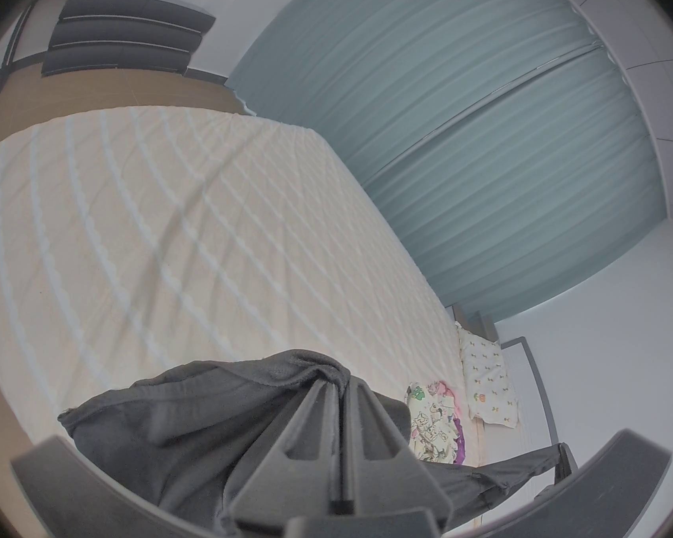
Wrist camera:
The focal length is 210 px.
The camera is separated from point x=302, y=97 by 1.329 m.
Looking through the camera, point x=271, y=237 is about 0.447 m away.
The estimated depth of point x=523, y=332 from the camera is 1.242 m.
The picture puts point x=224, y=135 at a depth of 0.473 m.
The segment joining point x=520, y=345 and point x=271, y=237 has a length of 1.794 m.
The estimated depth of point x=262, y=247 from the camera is 0.415 m.
